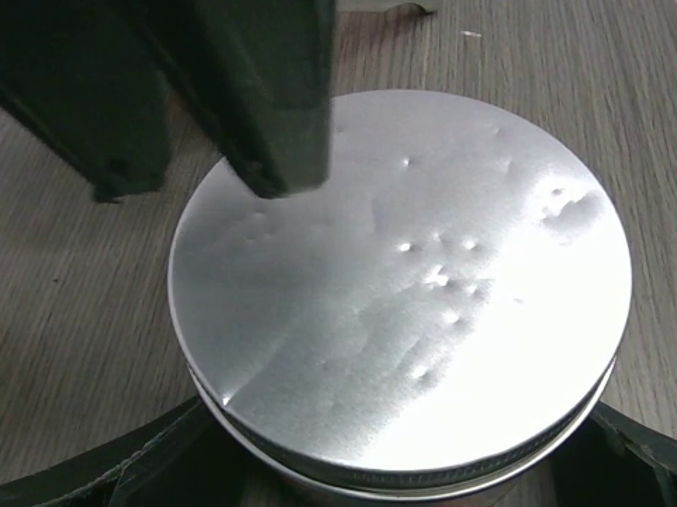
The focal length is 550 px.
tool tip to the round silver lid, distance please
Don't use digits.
six centimetres
